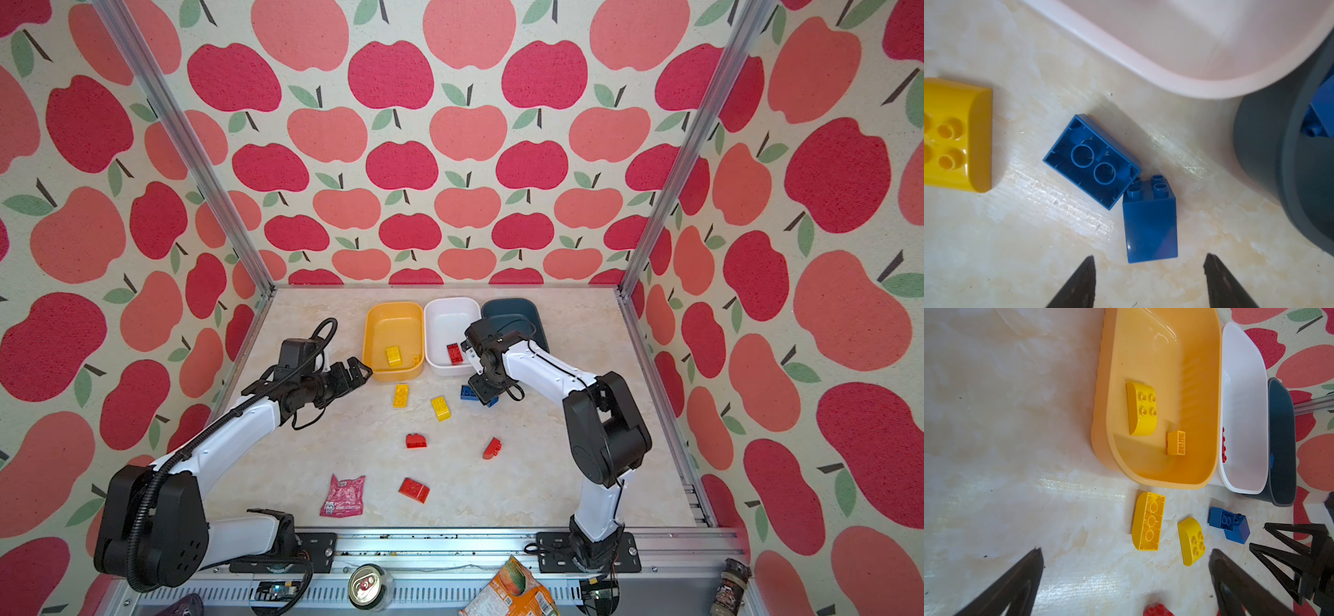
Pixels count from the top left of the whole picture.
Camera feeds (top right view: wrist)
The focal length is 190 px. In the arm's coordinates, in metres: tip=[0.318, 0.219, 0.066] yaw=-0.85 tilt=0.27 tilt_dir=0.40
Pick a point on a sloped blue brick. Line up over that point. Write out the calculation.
Sloped blue brick: pixel (1151, 228)
Where the gripper would land: (1144, 238)
Gap right in the picture: about 0.005 m
Gap up in the picture: about 0.007 m
Picture right, in the arm's axes = (cos(yaw), sin(yaw)) = (cos(-0.85), sin(-0.85)) = (0.660, -0.751)
Picture up, in the arm's axes = (-sin(yaw), cos(yaw)) = (0.751, 0.660)
Move = gap right * picture right + gap up * picture up = 0.005 * (0.660, -0.751) + 0.007 * (0.751, 0.660) = (0.009, 0.001) m
Goal = tip + move = (0.318, 0.219) + (0.009, 0.001) = (0.327, 0.220) m
Distance to move = sqrt(0.009^2 + 0.001^2) = 0.009 m
Lined up before the move (within 0.02 m)? 0.009 < 0.02, so yes
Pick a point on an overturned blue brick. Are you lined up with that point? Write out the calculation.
Overturned blue brick: pixel (1091, 161)
Where the gripper would land: (1144, 238)
Gap right in the picture: about -0.030 m
Gap up in the picture: about 0.043 m
Picture right, in the arm's axes = (cos(yaw), sin(yaw)) = (cos(-0.85), sin(-0.85)) = (0.660, -0.751)
Picture up, in the arm's axes = (-sin(yaw), cos(yaw)) = (0.751, 0.660)
Move = gap right * picture right + gap up * picture up = -0.030 * (0.660, -0.751) + 0.043 * (0.751, 0.660) = (0.012, 0.051) m
Goal = tip + move = (0.318, 0.219) + (0.012, 0.051) = (0.330, 0.270) m
Distance to move = sqrt(0.012^2 + 0.051^2) = 0.052 m
Lined up (within 0.02 m)? 0.052 >= 0.02, so no
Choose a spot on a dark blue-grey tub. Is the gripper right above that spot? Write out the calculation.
Dark blue-grey tub: pixel (1289, 183)
Where the gripper would land: (1144, 238)
Gap right in the picture: about 0.055 m
Gap up in the picture: about 0.043 m
Picture right, in the arm's axes = (cos(yaw), sin(yaw)) = (cos(-0.85), sin(-0.85)) = (0.660, -0.751)
Picture up, in the arm's axes = (-sin(yaw), cos(yaw)) = (0.751, 0.660)
Move = gap right * picture right + gap up * picture up = 0.055 * (0.660, -0.751) + 0.043 * (0.751, 0.660) = (0.069, -0.013) m
Goal = tip + move = (0.318, 0.219) + (0.069, -0.013) = (0.387, 0.206) m
Distance to move = sqrt(0.069^2 + (-0.013)^2) = 0.070 m
Lined up (within 0.02 m)? 0.070 >= 0.02, so no
